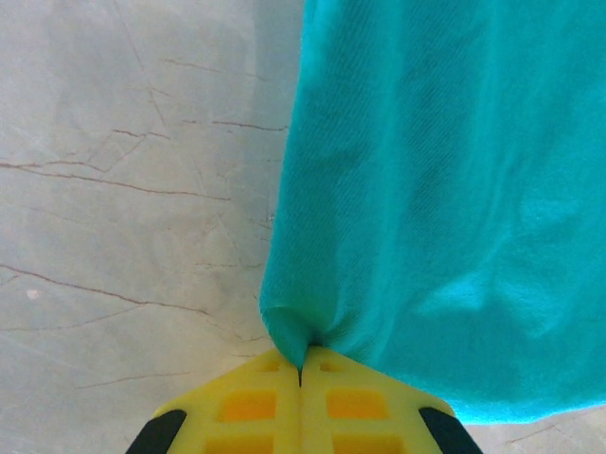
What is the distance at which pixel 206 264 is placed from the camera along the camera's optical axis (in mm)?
80

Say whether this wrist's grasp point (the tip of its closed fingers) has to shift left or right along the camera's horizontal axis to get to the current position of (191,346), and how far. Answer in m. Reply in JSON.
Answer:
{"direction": "left", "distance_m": 0.025}

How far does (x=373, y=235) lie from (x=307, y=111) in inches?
1.27

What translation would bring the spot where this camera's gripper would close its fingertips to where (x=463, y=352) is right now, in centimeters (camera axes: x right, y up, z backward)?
(4.9, -0.2, -1.8)

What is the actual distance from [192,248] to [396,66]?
2.28 inches

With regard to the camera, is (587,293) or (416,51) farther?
(587,293)

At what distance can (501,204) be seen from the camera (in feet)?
0.326

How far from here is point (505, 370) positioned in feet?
0.385

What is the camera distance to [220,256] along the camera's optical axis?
0.080 metres

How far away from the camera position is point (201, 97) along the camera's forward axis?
0.069 meters

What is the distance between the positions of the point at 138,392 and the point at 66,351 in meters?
0.019

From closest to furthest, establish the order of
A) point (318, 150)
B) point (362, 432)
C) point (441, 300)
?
point (362, 432), point (318, 150), point (441, 300)

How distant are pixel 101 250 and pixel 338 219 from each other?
1.93 inches

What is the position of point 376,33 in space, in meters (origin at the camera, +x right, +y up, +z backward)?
(0.016, 0.039, -0.073)

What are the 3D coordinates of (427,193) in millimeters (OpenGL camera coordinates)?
(32, 8, -90)

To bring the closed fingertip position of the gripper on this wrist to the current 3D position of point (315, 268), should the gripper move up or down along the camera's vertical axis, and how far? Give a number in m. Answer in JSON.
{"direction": "up", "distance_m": 0.026}

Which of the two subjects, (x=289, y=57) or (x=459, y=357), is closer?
(x=289, y=57)

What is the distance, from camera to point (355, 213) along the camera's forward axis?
8.4 centimetres

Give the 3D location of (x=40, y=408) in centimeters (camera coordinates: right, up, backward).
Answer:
(-5.5, -3.8, -7.9)

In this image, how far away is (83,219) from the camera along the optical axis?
0.227 ft

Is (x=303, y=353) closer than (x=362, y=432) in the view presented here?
No

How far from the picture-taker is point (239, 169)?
0.075 meters

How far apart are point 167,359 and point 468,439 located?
6.3 cm

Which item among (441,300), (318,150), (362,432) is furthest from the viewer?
(441,300)

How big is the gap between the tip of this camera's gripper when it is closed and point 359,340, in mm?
16

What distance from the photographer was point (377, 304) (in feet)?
0.304
